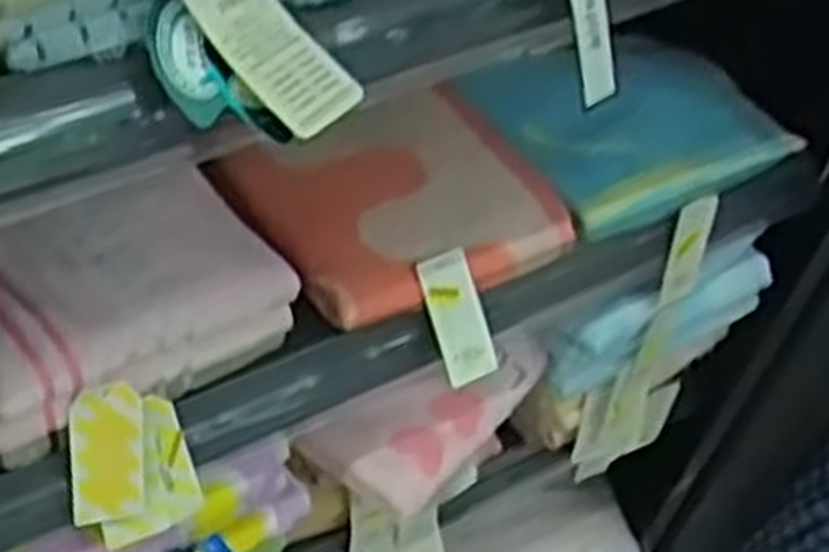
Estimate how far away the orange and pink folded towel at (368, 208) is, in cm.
79.0
